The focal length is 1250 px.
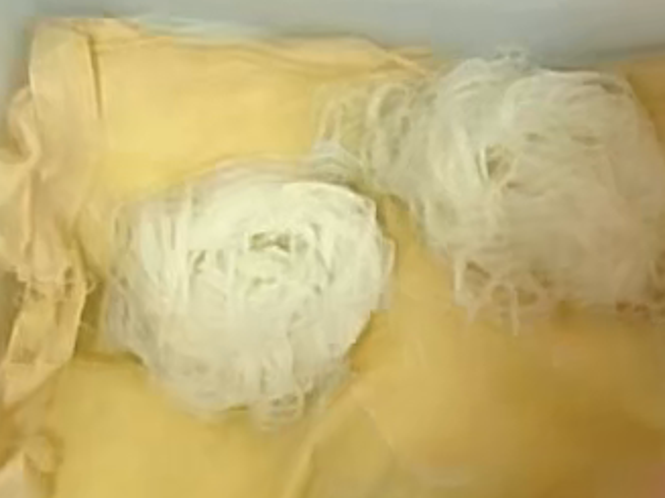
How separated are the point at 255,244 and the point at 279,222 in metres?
0.015

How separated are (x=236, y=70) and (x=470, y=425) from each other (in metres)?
0.184

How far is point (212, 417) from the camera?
1.736 feet

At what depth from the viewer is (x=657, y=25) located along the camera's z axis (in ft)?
1.689

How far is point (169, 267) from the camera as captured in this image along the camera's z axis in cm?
50.8

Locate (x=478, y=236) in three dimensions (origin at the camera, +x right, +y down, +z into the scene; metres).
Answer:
(0.061, -0.005, 0.515)

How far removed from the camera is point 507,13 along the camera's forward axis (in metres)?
0.535

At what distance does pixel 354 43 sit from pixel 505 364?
0.160m

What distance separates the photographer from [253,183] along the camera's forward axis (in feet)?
1.727

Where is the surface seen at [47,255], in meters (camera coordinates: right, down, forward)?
(-0.118, 0.003, 0.520)

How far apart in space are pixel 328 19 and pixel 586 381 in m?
0.191

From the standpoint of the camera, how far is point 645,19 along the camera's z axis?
516 millimetres

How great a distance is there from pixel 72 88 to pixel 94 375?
0.398ft

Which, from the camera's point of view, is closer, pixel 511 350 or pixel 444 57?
pixel 511 350

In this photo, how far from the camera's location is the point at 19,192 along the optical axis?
0.498 metres

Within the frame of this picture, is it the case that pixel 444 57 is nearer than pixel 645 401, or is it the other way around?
pixel 645 401

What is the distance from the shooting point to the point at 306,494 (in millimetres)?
521

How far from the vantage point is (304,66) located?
1.823ft

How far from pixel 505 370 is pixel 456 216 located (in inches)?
2.67

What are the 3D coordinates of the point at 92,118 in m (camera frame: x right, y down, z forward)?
(-0.100, -0.054, 0.527)
